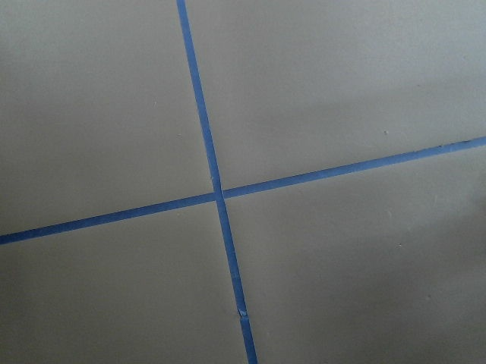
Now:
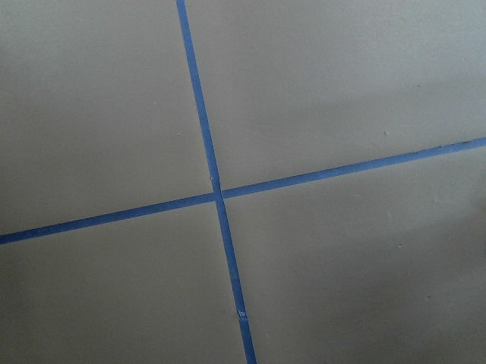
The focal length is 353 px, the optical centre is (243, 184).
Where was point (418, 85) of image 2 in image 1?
[418, 84]
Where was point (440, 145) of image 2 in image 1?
[440, 145]
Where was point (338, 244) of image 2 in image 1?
[338, 243]
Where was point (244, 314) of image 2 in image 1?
[245, 313]
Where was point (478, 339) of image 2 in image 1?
[478, 338]
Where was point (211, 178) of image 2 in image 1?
[212, 178]
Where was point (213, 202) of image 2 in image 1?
[214, 202]
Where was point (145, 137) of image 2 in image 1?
[146, 137]
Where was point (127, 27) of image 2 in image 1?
[128, 28]
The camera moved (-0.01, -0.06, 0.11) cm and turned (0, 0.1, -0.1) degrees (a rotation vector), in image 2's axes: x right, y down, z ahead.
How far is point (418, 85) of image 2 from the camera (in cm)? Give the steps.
Match in image 1: (418, 84)
Lens distortion: small
With the camera's turn undone = (418, 84) rotated by (0, -0.1, 0.1) degrees = (417, 84)
Parallax in x = 417 - 418 = -1 px, too small to triangulate
Depth ≈ 42.1 cm
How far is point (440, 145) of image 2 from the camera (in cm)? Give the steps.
Match in image 1: (440, 145)
Lens distortion: small
With the camera's turn undone = (440, 145) rotated by (0, -0.1, 0.1) degrees = (439, 145)
Parallax in x = 439 - 440 = -1 px, too small to triangulate
Depth ≈ 41.2 cm
